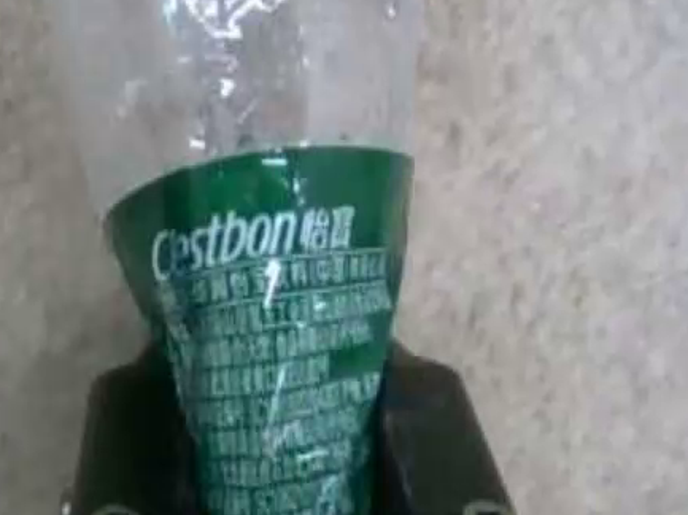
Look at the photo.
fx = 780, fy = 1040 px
**Question:** Distance of pixel (x=161, y=239) from camera < 6 cm? Return JSON.
**Answer:** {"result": false}

**Question:** Distance of pixel (x=269, y=288) from camera < 17 cm? Return JSON.
**Answer:** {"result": true}

**Question:** Distance of pixel (x=385, y=231) from camera < 15 cm? Return JSON.
**Answer:** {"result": true}

**Question:** Distance of pixel (x=680, y=88) from camera < 50 cm? Return JSON.
**Answer:** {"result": true}

**Question:** Distance of pixel (x=488, y=250) from camera < 8 cm? Return JSON.
**Answer:** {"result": false}

**Question:** Distance of pixel (x=533, y=452) from camera < 9 cm? Return JSON.
**Answer:** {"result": false}

**Question:** If I drew a straight line from pixel (x=385, y=231) to pixel (x=533, y=452), how long would it be? Give it in centimetres. No need to be exact. Return JSON.
**Answer:** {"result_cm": 8}

